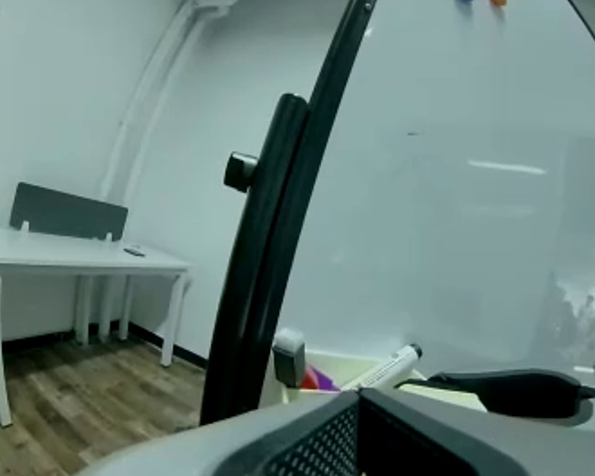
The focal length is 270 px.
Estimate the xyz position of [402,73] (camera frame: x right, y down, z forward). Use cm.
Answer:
(8.3, -14.1, 20.0)

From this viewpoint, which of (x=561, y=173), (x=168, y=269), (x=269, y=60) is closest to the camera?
(x=561, y=173)

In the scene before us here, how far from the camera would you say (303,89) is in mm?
1754

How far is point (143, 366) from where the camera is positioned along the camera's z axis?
5.442 ft

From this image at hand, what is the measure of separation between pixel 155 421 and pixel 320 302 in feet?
5.188

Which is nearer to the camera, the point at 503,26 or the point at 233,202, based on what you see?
the point at 503,26

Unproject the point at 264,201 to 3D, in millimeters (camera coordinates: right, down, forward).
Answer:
(-21, -23, 170)

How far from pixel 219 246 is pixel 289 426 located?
1.836 metres

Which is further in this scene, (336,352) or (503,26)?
(503,26)

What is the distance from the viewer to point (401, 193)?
202 millimetres

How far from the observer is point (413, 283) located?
0.207 meters

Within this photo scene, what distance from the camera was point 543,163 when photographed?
0.248m

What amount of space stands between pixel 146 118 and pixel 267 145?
2.237 metres

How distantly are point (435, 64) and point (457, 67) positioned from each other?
29 mm

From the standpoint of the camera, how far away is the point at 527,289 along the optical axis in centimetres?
24.5

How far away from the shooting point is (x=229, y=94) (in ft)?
6.219

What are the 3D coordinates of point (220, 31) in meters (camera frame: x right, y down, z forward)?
(-0.681, -1.688, 1.985)

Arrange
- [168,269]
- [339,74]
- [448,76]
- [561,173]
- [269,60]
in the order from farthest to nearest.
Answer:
[269,60], [168,269], [561,173], [448,76], [339,74]

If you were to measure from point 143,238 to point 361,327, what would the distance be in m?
2.171

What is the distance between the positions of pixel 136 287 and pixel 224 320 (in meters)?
2.190

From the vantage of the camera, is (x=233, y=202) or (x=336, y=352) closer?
(x=336, y=352)

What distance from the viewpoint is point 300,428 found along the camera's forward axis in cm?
7.2

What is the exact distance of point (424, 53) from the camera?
0.671 ft
